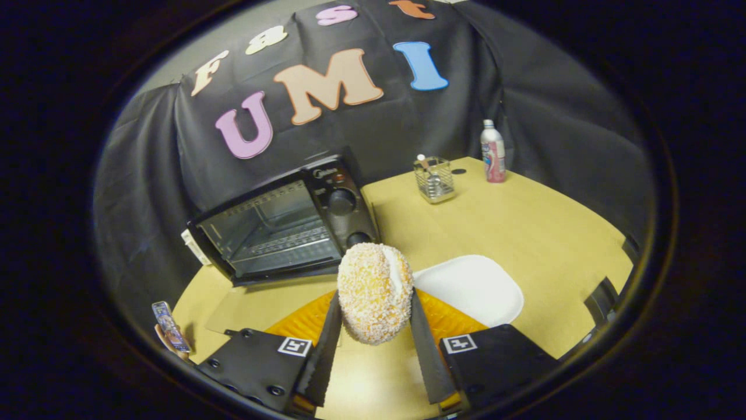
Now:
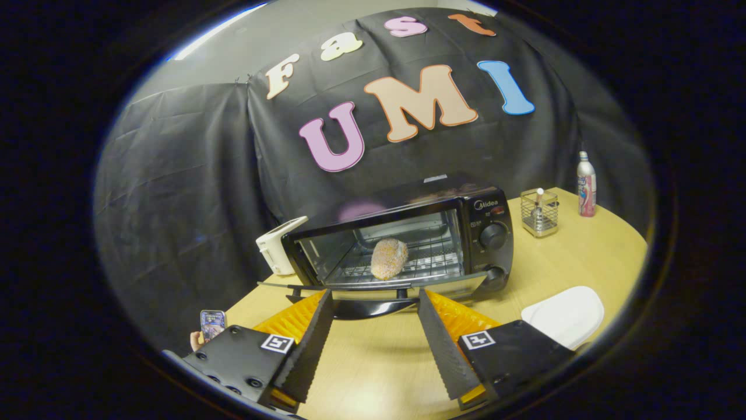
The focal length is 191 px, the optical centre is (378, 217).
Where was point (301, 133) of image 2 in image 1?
[216, 125]
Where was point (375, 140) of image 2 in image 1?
[282, 124]
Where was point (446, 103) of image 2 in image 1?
[352, 84]
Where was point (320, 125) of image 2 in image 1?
[233, 115]
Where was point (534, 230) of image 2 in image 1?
[428, 197]
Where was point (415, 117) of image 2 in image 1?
[319, 100]
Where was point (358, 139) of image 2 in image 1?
[267, 125]
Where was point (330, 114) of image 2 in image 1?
[242, 105]
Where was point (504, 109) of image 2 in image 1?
[412, 86]
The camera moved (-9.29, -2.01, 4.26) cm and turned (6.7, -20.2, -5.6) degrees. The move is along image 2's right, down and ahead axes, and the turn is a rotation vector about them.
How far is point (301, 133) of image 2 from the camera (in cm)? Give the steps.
Same point in image 1: (216, 125)
Lens distortion: too large to triangulate
Depth by eye ≈ 74.9 cm
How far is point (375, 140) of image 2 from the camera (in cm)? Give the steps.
Same point in image 1: (282, 124)
Lens distortion: too large to triangulate
Depth by eye ≈ 66.0 cm
